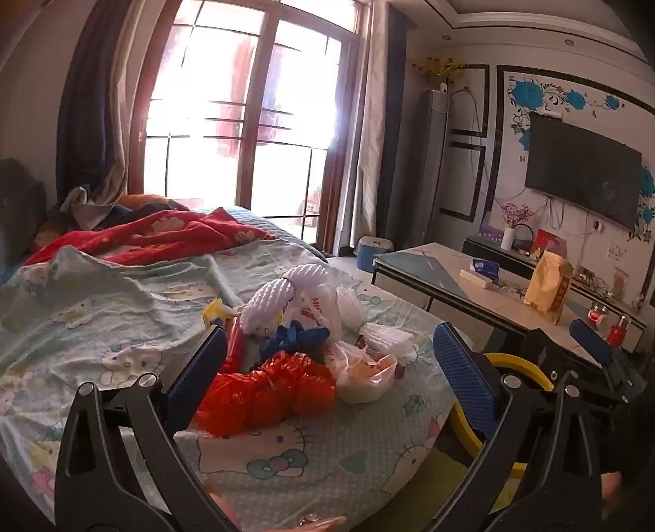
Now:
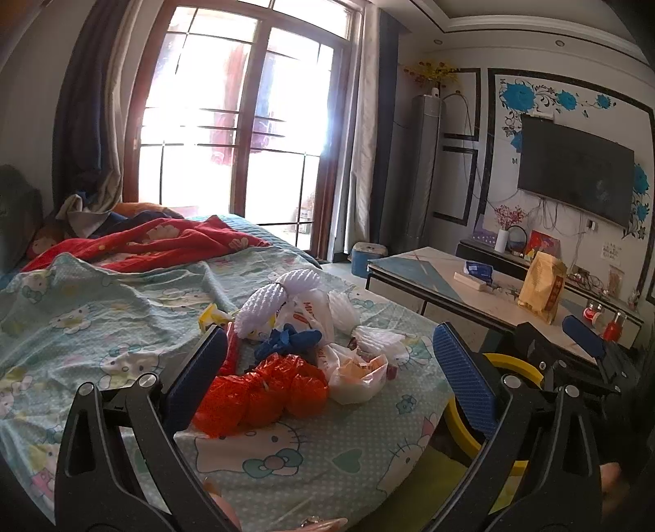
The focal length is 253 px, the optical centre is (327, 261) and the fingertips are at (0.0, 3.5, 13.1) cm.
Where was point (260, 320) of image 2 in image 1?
[266, 316]
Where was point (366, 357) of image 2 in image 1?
[375, 356]
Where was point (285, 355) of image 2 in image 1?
[292, 353]
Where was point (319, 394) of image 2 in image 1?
[327, 394]
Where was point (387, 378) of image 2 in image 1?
[395, 377]
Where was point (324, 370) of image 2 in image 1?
[331, 369]
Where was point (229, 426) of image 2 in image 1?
[233, 425]
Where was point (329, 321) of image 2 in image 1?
[337, 317]
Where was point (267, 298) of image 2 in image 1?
[274, 294]
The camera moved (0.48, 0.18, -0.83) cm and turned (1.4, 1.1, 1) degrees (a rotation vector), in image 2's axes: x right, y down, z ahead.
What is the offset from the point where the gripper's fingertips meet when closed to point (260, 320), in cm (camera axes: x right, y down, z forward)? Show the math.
Match in image 1: (266, 316)
Lens distortion: small
Corrected for the turn = (266, 316) rotated by (-1.4, -1.1, -1) degrees = (262, 324)
Disparity in y = 324 - 320 = 4 px, too small to triangulate
Depth ≈ 27.6 cm
Right of the camera ≈ -7.7 cm
Down from the camera ≈ 6.8 cm
Offset = (right, down, depth) - fingertips = (-7.7, 6.8, 27.6) - (0.0, 3.5, 13.1) = (-7.7, 3.3, 14.5) cm
Between the fingers? no
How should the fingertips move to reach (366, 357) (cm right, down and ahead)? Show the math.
Match in image 1: (375, 356)
Lens distortion: small
Corrected for the turn = (375, 356) rotated by (-1.4, -1.1, -1) degrees = (372, 362)
Disparity in x = 372 - 366 = 6 px, too small to triangulate
Depth ≈ 29.4 cm
Right of the camera ≈ 4.8 cm
Down from the camera ≈ 11.9 cm
Offset = (right, down, depth) - fingertips = (4.8, 11.9, 29.4) - (0.0, 3.5, 13.1) = (4.8, 8.4, 16.3) cm
Between the fingers? no
